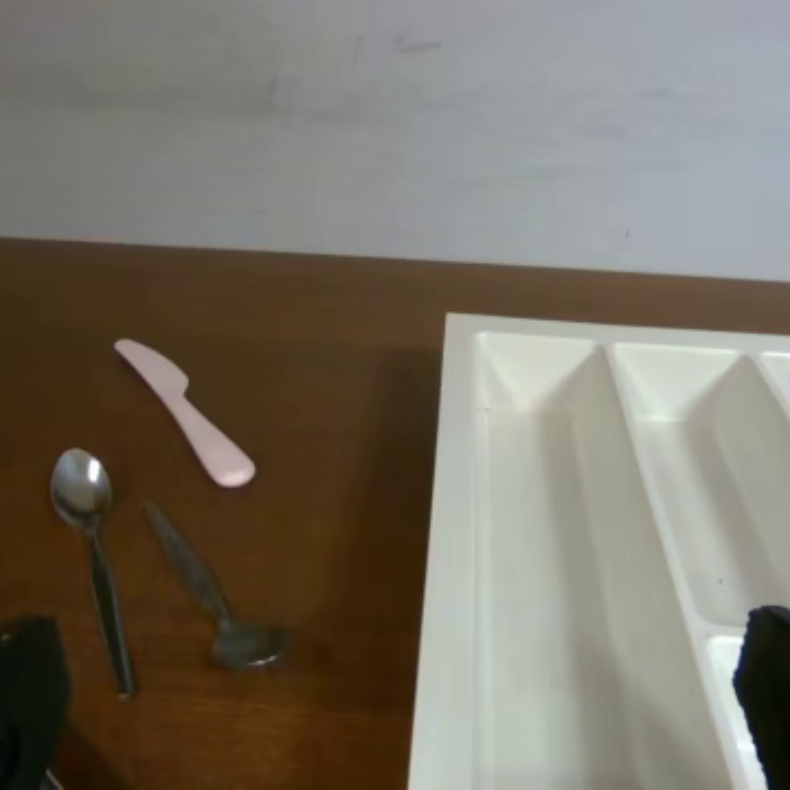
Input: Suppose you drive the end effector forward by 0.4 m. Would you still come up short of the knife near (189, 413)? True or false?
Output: False
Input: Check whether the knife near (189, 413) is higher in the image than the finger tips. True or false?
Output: True
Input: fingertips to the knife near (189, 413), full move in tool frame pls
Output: Left 0.129 m / down 0.121 m / forward 0.301 m
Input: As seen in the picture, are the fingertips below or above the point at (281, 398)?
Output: Below
